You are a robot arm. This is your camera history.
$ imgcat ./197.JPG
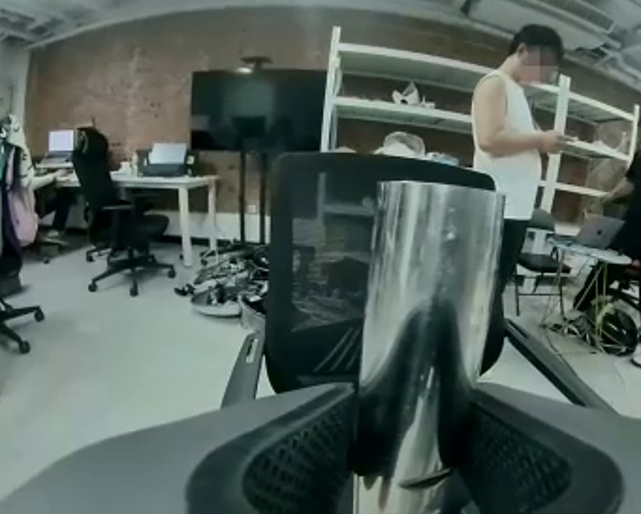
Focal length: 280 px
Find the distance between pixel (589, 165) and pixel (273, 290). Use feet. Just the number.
13.2

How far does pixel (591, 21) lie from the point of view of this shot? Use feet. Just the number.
4.6

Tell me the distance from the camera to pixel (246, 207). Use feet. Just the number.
10.1

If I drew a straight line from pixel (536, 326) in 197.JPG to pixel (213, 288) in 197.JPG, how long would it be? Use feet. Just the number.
7.7

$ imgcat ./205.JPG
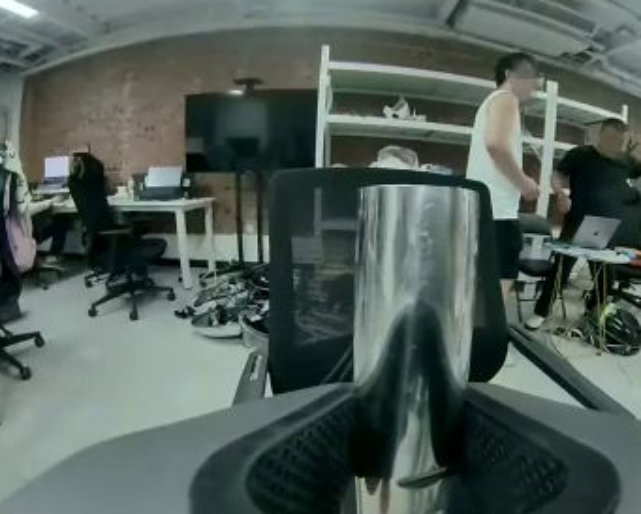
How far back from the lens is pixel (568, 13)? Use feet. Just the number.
4.9

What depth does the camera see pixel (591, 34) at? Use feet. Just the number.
5.0

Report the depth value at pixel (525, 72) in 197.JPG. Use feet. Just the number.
3.1

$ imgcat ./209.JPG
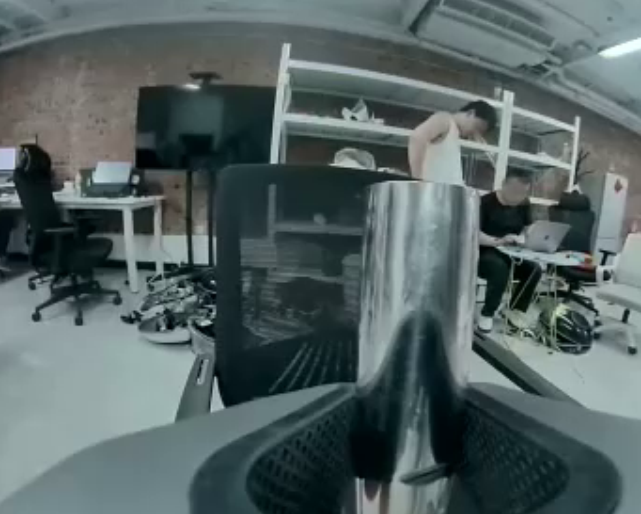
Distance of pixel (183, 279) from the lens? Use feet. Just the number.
7.9

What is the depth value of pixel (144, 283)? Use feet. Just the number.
8.9

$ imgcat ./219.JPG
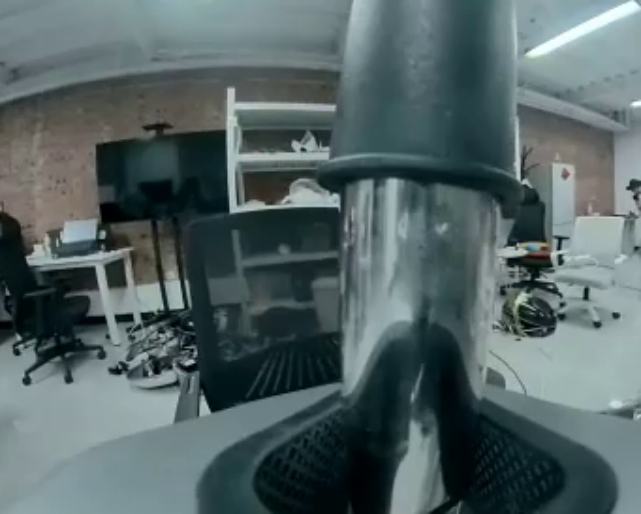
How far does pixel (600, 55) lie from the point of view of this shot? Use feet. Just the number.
6.9

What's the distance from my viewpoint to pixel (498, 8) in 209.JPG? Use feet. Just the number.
5.8

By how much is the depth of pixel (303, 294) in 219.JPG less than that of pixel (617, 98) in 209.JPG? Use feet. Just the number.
6.2

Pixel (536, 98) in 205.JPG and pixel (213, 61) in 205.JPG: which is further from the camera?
pixel (213, 61) in 205.JPG

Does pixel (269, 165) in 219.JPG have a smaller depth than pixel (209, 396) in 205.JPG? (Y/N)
N

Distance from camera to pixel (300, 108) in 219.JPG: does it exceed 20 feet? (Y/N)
N

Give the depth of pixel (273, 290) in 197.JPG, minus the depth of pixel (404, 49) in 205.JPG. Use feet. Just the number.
-6.7

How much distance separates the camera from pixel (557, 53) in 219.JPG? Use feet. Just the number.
7.8

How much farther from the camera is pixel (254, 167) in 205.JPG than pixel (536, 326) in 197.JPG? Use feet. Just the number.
3.2

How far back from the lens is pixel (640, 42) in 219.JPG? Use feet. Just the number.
5.0

